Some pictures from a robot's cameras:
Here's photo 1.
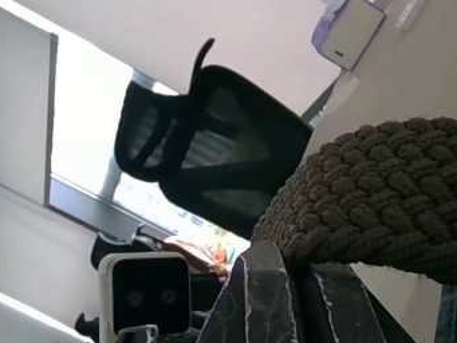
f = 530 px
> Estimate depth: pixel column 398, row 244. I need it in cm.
7.9
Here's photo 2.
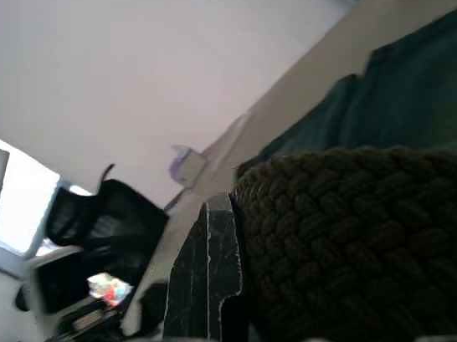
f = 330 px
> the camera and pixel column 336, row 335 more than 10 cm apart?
No.
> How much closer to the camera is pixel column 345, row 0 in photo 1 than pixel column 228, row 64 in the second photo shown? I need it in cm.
18.3
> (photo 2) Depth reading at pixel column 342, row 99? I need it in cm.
42.4
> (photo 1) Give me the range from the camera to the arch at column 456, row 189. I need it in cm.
8.1
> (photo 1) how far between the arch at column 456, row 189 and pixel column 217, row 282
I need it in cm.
20.9
